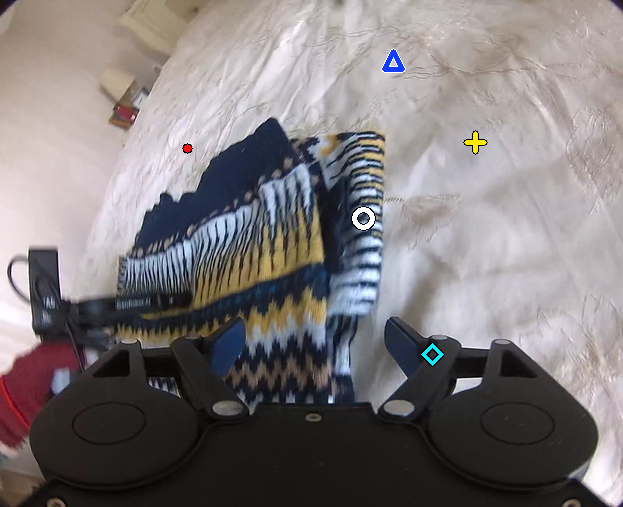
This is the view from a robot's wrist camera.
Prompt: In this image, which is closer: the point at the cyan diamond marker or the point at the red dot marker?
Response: point at the cyan diamond marker

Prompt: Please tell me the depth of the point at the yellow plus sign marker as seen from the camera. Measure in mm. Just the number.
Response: 152

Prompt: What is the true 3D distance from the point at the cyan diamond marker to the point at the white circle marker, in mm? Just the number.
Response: 112

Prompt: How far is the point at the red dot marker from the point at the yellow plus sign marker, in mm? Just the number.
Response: 428

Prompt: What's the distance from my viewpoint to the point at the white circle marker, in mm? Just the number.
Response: 179

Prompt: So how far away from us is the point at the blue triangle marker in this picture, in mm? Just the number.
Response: 213

